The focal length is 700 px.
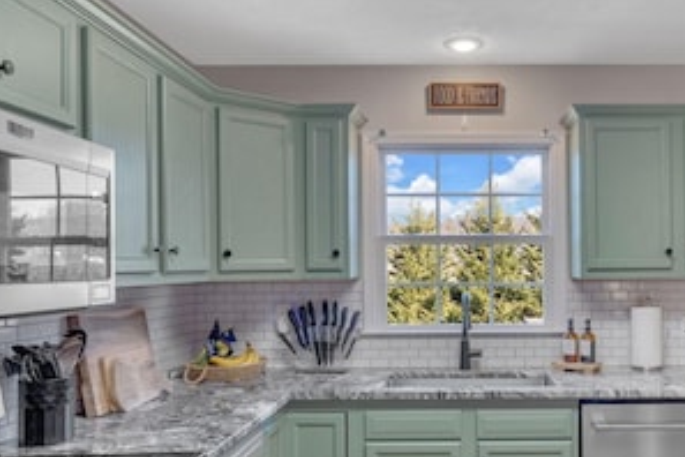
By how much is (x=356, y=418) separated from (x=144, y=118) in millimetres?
1404

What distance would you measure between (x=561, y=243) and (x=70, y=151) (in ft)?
7.89

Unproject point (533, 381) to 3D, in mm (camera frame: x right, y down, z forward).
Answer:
(915, 732, 3182)

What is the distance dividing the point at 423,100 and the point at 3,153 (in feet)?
7.68

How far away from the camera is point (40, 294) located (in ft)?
5.70

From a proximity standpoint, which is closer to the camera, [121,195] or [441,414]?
[121,195]

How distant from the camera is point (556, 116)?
3504 millimetres

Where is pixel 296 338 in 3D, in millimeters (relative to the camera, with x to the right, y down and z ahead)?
(-213, 564, 3618)

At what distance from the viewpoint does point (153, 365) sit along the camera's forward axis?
282 cm

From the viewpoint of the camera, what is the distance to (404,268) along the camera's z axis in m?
3.66

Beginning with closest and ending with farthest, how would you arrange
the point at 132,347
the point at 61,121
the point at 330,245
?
the point at 61,121
the point at 132,347
the point at 330,245

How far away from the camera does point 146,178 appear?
260cm

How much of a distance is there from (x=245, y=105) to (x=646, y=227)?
1.92 meters

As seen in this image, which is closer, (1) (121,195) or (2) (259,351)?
(1) (121,195)

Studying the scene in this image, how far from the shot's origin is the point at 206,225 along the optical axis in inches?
121

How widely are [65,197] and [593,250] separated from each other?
2.24 m

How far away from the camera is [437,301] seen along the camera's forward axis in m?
3.61

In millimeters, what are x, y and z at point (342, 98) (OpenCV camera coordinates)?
(24, -662, 3673)

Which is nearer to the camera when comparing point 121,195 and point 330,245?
point 121,195

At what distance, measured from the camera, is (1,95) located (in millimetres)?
1786

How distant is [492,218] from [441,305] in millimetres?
533

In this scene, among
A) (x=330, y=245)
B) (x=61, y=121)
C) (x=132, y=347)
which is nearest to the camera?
(x=61, y=121)

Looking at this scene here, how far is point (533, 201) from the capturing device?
3.57m
